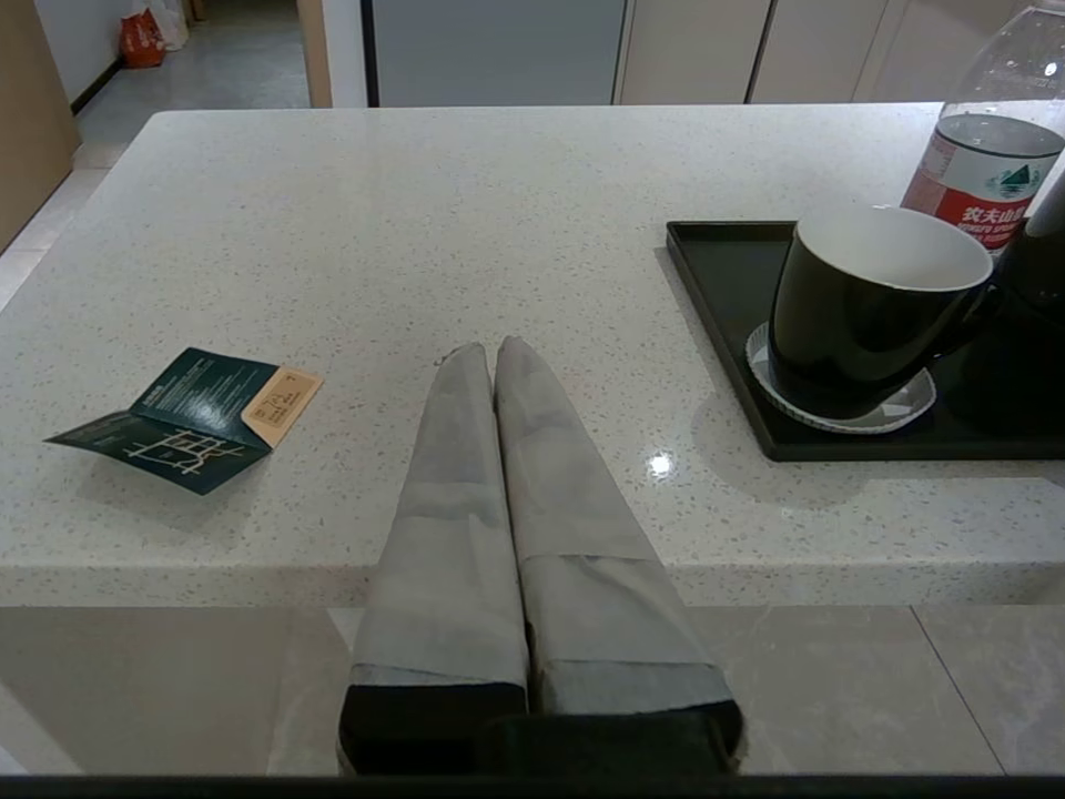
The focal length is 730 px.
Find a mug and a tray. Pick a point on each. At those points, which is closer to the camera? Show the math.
Mug: pixel (884, 303), depth ≈ 34.1 cm
Tray: pixel (727, 253), depth ≈ 54.8 cm
Depths: 34.1 < 54.8
Closer: mug
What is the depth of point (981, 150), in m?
0.40
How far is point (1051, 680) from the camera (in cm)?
116.4
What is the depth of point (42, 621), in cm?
41.8
